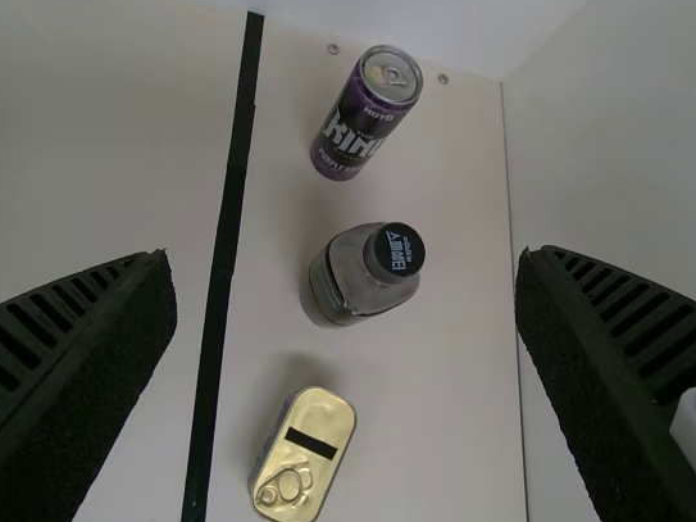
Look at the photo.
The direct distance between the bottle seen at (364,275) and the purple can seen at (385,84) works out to 0.153 meters.
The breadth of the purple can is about 0.053 meters.
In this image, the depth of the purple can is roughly 0.395 meters.
